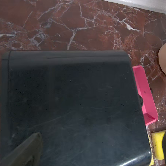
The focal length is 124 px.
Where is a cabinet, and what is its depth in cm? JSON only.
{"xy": [71, 104], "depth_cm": 16.1}
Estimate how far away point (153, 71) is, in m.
0.50
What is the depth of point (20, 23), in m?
0.34
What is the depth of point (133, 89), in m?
0.21
